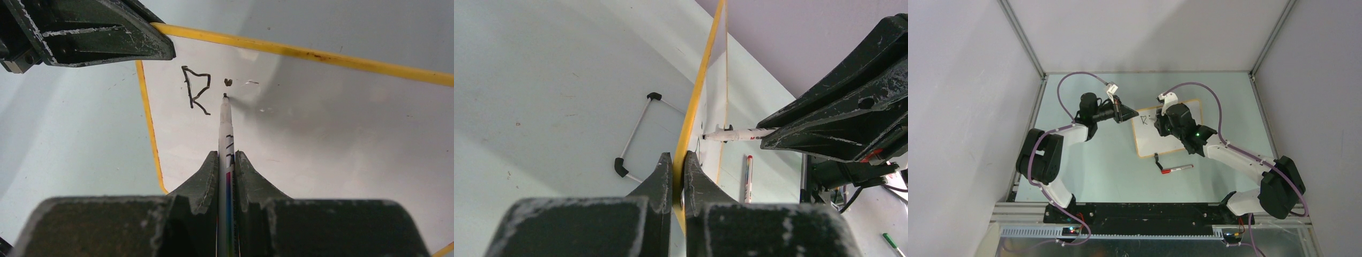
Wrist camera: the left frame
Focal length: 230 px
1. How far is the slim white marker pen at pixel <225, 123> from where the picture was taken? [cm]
15.7
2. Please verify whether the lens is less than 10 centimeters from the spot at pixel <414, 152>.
no
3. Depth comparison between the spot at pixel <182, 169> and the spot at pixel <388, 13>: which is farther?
spot at pixel <388, 13>
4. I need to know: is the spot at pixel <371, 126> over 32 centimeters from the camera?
no
